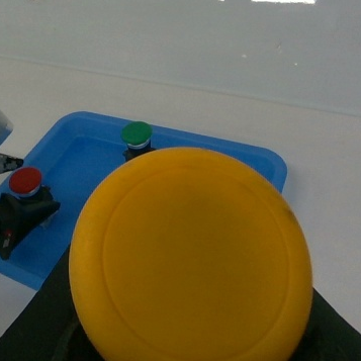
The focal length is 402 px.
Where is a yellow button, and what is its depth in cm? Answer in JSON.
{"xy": [191, 256], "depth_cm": 6.4}
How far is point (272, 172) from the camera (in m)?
0.466
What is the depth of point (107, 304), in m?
0.061
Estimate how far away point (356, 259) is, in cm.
40.1
